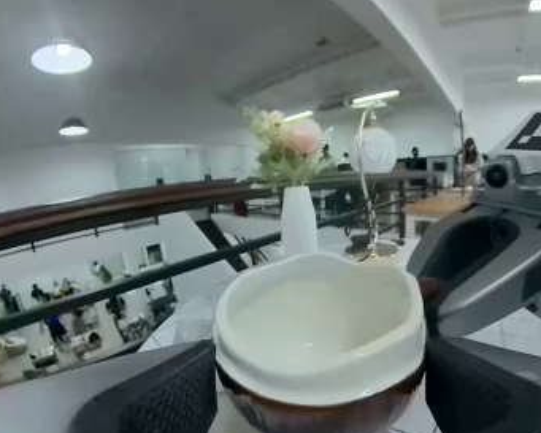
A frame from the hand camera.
Can you estimate how far pixel (517,160) is from pixel (200,30), in m? Answer in a sentence. -> The segment joining pixel (200,30) and pixel (517,160) has a length of 4.335 m.
Give me the depth of pixel (134,192). Measure in m. Answer in a sentence. -> The distance between the lens and pixel (134,192) is 0.586 m.
How far is pixel (276,119) from where the picture was taken, in m? Answer in a sentence. -> Pixel (276,119) appears at a camera distance of 0.469 m.
Determine the distance from pixel (533,287) to pixel (508,122). Measure in m. Answer in a sentence. -> The distance of pixel (533,287) from pixel (508,122) is about 6.289 m.
Figure out whether pixel (508,122) or pixel (400,46) is nearer the camera. Answer in a sentence. -> Looking at pixel (400,46) and pixel (508,122), what sits nearer the lens is pixel (400,46).
In terms of distance from the camera, by what margin does pixel (200,30) exceed pixel (533,287), in m? Answer in a sentence. -> In this image, pixel (200,30) is behind pixel (533,287) by roughly 3.113 m.
